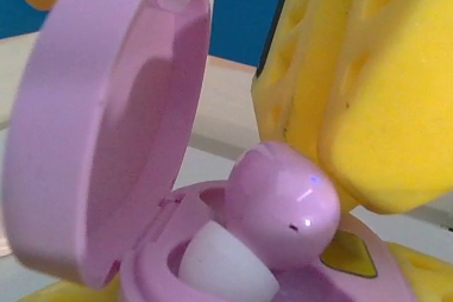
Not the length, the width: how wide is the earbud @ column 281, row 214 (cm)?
1.5 centimetres.
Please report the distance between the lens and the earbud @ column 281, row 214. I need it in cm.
6.5 centimetres.
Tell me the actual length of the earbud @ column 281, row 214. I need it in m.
0.022 metres.
